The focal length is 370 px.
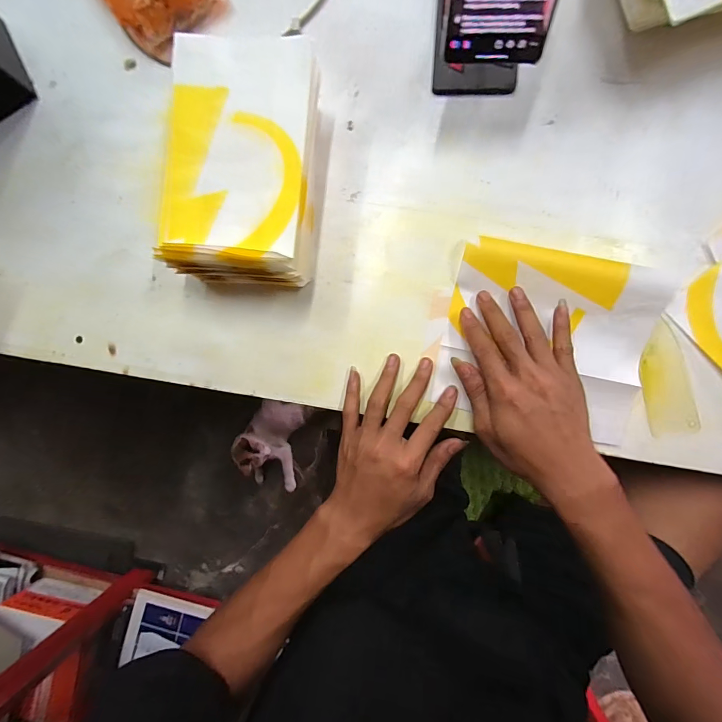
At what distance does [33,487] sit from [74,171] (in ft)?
4.483

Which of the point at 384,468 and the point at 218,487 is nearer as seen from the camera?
the point at 384,468

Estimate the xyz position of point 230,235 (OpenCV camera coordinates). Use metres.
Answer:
(-0.109, -0.105, 0.307)

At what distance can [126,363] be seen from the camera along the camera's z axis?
39.6cm

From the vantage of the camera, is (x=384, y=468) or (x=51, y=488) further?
(x=51, y=488)

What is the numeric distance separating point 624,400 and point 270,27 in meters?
0.498

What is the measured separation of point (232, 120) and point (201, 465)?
114.1cm

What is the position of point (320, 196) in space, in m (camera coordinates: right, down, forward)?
(-0.041, -0.165, 0.368)

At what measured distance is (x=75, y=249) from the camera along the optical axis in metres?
0.391

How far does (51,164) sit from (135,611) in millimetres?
1071

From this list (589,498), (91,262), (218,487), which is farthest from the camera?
(218,487)

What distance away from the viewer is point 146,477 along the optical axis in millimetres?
1259

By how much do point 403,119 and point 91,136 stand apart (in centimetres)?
33.0

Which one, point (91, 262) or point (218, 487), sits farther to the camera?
point (218, 487)

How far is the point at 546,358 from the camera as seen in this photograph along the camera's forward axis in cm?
31.1

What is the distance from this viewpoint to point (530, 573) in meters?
0.438

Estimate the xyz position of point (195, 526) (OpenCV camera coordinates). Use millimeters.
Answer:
(-543, 541, 1202)

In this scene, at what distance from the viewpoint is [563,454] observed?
284 millimetres

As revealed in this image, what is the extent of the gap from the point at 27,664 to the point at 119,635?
20.1 centimetres

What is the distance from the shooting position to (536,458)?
0.290 m

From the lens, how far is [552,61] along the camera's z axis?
1.119 feet

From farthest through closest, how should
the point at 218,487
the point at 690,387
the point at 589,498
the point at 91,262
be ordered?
the point at 218,487, the point at 91,262, the point at 690,387, the point at 589,498

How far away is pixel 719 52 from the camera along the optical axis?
0.333m
